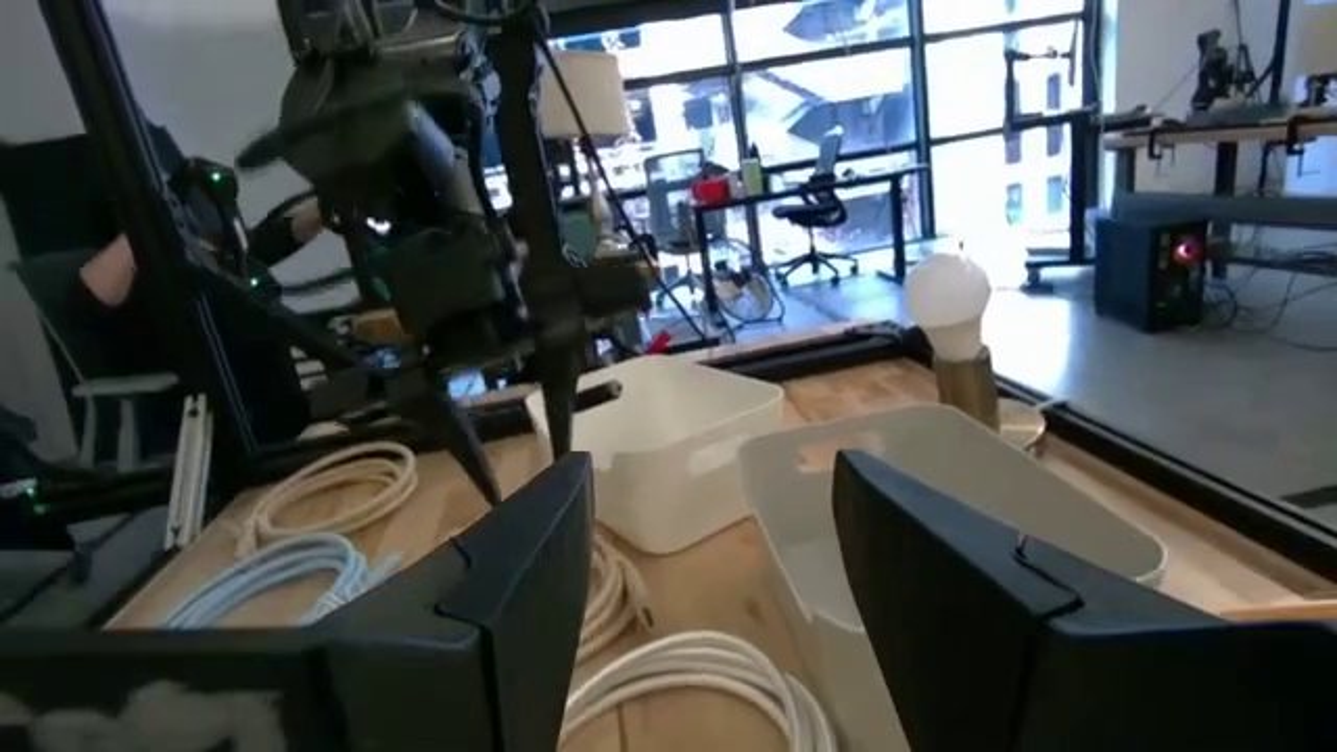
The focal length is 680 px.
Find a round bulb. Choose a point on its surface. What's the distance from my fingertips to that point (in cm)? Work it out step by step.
Where the fingertips would meet: at (732, 489), depth: about 10.9 cm
Round bulb: at (949, 291), depth: about 46.9 cm
Ahead = object depth - fingertip depth = 46.9 - 10.9 = 36.0 cm
Right of the fingertips: about 18.5 cm
Down from the fingertips: about -7.5 cm
Distance = sqrt(ahead^2 + right^2 + down^2) = sqrt(36.0^2 + 18.5^2 + (-7.5)^2) = 41.2 cm
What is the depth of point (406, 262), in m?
0.310
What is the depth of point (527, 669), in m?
0.070
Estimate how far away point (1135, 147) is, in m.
3.474
